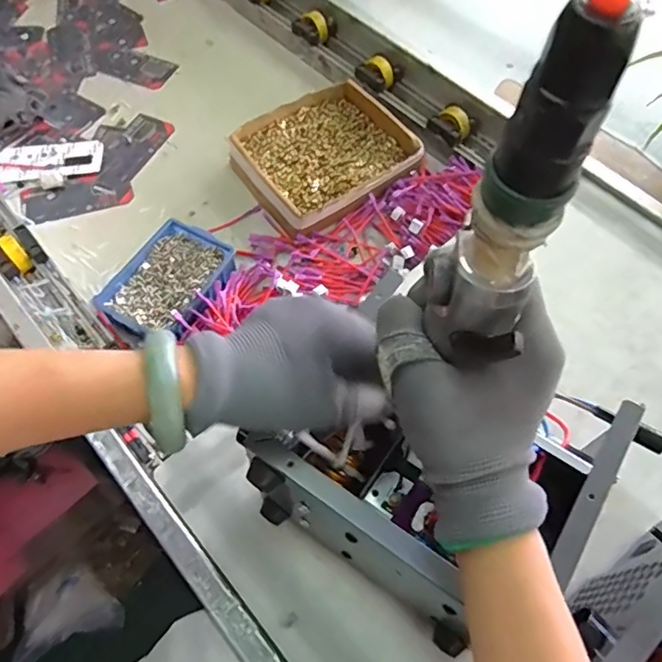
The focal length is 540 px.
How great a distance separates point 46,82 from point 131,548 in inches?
34.15

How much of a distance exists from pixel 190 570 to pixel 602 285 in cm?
49.3

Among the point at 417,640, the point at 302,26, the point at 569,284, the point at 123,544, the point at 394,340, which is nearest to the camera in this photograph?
the point at 394,340

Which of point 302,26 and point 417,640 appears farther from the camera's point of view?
point 302,26

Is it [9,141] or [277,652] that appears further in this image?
[9,141]

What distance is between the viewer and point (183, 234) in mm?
651

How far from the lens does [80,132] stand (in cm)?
80.0

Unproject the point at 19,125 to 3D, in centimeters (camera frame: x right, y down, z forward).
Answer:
(-45.3, -30.0, 78.1)

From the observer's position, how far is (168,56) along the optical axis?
88.3cm

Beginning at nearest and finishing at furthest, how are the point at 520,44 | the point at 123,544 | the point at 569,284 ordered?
the point at 569,284, the point at 520,44, the point at 123,544

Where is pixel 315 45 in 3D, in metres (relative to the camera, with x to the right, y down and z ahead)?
(-0.025, -0.447, 0.839)

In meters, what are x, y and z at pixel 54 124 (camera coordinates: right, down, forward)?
(-0.414, -0.309, 0.802)

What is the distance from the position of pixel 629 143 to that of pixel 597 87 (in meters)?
0.663

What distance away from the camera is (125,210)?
28.67 inches

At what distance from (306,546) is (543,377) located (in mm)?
302

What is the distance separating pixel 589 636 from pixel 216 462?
31.7cm

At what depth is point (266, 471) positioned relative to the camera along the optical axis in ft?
1.170

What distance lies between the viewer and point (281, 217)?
69.5cm

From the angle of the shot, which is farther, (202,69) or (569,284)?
(202,69)

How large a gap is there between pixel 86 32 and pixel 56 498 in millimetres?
777

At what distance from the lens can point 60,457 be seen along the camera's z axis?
881mm

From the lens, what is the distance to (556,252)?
584 mm

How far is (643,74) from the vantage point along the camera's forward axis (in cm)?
66.0
